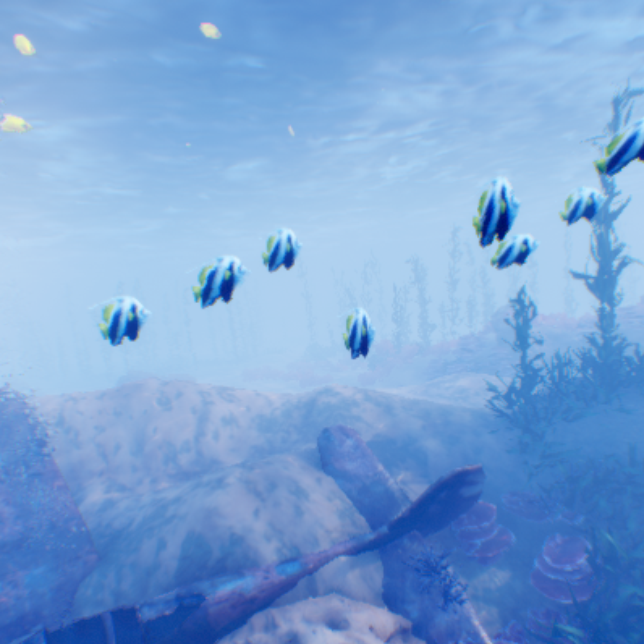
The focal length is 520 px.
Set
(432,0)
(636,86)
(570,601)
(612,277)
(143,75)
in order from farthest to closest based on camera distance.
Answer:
(636,86)
(143,75)
(432,0)
(612,277)
(570,601)

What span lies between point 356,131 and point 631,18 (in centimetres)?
1229

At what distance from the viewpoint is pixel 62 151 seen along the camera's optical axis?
25399mm

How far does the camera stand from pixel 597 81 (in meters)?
22.3

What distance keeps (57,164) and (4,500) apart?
2205 centimetres

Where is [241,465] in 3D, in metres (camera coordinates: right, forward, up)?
(-1.42, 9.18, -2.62)

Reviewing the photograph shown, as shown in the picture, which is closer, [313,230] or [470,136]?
[470,136]

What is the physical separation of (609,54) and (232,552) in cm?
2149

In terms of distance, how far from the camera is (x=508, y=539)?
9.33 meters

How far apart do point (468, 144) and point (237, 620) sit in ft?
95.1

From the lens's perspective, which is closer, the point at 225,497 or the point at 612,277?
the point at 225,497

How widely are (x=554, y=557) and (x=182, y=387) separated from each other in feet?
32.1

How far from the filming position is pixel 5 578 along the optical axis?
8.32 m

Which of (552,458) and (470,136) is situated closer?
(552,458)

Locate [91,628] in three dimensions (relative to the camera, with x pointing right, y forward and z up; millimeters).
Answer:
(-3231, 7062, -4340)

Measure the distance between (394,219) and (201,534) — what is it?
53.7 m

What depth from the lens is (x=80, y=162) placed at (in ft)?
89.7

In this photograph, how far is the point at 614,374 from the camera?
11.9m

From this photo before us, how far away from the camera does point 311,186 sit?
1492 inches

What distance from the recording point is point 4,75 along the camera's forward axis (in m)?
17.6

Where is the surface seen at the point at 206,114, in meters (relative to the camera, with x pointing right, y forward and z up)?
(-4.53, 22.29, 8.13)

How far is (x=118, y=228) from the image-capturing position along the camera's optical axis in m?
47.9

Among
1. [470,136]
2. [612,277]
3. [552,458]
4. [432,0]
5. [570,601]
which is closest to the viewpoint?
[570,601]
